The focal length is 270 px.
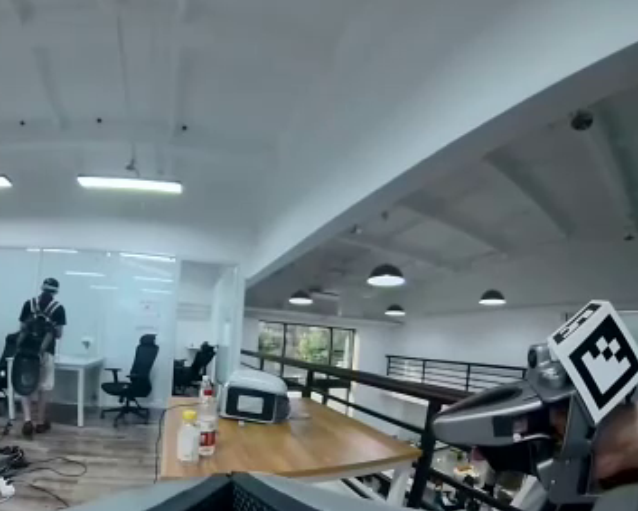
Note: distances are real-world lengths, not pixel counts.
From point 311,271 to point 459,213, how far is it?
3623 mm

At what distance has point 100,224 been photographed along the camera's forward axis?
3.409 m

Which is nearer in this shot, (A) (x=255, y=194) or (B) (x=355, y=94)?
(B) (x=355, y=94)

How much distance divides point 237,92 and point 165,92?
80.0 centimetres

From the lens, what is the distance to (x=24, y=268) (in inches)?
102.54

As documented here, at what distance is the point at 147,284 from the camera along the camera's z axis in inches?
139.19

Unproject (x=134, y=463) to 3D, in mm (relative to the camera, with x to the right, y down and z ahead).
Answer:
(-1476, 1709, 1476)

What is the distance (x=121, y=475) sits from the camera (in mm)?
1237

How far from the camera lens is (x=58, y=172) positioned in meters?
3.110

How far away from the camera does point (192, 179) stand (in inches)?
159.57

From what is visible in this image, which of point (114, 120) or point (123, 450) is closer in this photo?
point (123, 450)

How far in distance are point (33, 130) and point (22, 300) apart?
245.4cm

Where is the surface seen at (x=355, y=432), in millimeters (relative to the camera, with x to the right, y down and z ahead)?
(215, 806, 1139)

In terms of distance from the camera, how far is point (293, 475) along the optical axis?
2.245 feet

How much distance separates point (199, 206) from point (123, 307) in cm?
205.0

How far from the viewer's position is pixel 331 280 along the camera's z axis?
744.9 centimetres

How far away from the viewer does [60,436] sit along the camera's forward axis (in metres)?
1.487

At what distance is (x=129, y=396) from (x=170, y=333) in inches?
46.55

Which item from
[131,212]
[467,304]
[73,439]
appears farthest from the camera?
[467,304]

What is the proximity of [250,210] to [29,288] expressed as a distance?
3780 millimetres

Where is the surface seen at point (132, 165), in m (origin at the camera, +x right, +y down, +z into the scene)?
(-1.834, -1.065, 2.474)

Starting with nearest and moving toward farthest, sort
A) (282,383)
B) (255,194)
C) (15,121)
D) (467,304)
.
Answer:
(282,383)
(15,121)
(255,194)
(467,304)

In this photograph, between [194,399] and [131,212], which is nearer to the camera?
[194,399]
